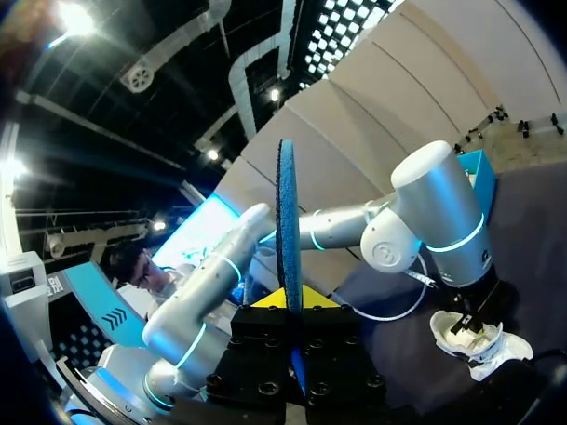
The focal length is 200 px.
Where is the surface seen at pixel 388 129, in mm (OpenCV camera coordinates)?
(1250, -1009, 1967)

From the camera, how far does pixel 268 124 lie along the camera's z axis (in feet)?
5.989

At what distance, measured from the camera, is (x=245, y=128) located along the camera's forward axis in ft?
18.650

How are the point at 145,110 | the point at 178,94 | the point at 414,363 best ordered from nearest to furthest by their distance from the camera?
the point at 414,363, the point at 145,110, the point at 178,94

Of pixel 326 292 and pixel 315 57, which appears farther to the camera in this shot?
pixel 315 57

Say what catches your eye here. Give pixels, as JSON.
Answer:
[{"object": "insole", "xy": [287, 219]}]

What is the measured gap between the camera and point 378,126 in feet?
6.477

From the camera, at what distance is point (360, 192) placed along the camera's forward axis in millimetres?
1840

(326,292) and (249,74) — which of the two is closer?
(326,292)

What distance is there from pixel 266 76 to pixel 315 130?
4405 mm

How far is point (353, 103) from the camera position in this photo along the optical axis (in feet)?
6.389

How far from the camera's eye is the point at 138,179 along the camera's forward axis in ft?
13.724

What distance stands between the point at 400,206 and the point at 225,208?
5.941 ft

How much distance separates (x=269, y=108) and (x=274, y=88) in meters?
0.659

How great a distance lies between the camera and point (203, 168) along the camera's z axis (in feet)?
19.854

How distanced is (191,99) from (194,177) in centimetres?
270.4

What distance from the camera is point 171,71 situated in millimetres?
2793

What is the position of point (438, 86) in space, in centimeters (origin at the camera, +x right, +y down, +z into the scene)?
(182.3, -153.5, 141.5)
